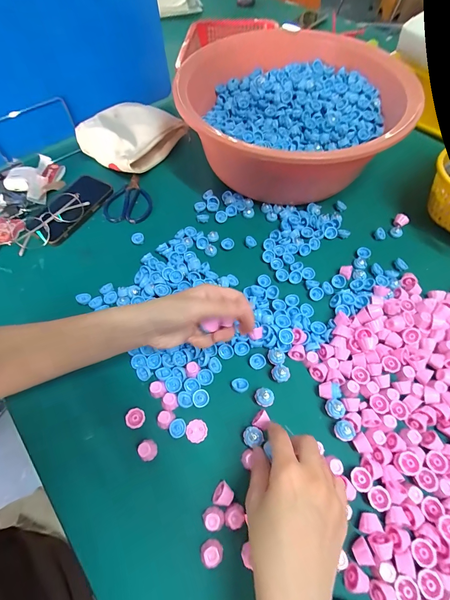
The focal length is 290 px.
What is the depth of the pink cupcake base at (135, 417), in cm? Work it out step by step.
Endpoints: (135, 407), (134, 429)
True size ≈ 2.5 cm
Size in pixels = √((135 - 134)² + (429 - 407)²) = 22 px
Distance from the camera = focal length × true size / size in pixels = 290 × 2.5 / 22 = 33.0 cm
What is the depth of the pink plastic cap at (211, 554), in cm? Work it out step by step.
Endpoints: (211, 538), (211, 569)
True size ≈ 2.9 cm
Size in pixels = 569 - 538 = 31 px
Distance from the camera = focal length × true size / size in pixels = 290 × 2.9 / 31 = 27.1 cm
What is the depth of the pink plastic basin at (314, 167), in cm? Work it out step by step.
Endpoints: (173, 100), (425, 100)
True size ≈ 44.5 cm
Size in pixels = 425 - 173 = 252 px
Distance from the camera = focal length × true size / size in pixels = 290 × 44.5 / 252 = 51.2 cm
